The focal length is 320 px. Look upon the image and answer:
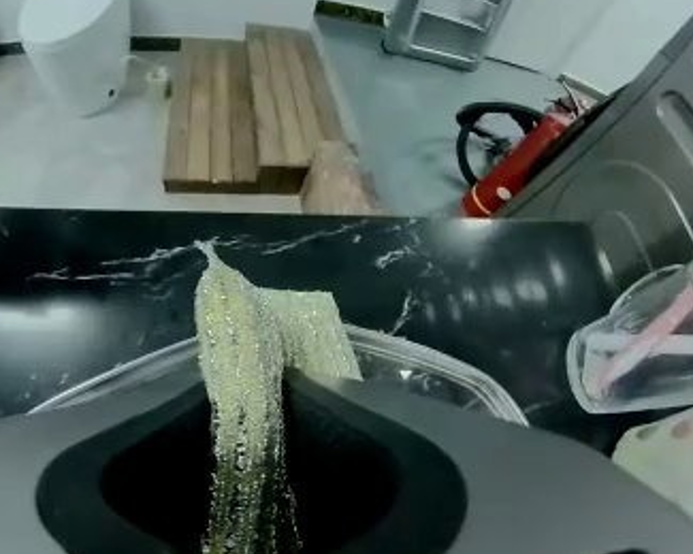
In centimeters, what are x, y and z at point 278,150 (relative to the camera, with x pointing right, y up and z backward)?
(-23.3, 44.9, -106.0)

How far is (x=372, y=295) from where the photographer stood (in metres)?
0.183

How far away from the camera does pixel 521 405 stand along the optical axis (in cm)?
19.9

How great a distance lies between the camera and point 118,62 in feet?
3.034

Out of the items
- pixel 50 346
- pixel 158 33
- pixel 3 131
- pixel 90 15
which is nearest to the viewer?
pixel 50 346

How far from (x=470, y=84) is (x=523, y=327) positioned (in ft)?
6.045

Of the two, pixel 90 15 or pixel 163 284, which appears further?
pixel 90 15

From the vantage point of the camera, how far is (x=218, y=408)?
82 millimetres

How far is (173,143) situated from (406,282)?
116.8 centimetres

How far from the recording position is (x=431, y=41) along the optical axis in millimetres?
1399

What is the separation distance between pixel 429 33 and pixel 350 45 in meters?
0.414

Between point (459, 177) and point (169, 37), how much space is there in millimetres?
1582

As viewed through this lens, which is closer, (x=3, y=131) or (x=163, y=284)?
(x=163, y=284)

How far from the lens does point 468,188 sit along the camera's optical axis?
120.2 centimetres

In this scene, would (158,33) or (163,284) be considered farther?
(158,33)

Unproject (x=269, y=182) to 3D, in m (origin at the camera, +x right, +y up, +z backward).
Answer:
(-0.275, 0.345, -1.112)

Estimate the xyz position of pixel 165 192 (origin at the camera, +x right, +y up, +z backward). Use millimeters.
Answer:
(-660, 295, -1020)

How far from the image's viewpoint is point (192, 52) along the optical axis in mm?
1202

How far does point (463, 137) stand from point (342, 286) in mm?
1114

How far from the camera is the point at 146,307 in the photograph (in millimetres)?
131

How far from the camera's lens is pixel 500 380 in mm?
198

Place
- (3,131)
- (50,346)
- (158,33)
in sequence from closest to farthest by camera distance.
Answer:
1. (50,346)
2. (3,131)
3. (158,33)

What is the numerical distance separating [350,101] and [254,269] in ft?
4.176
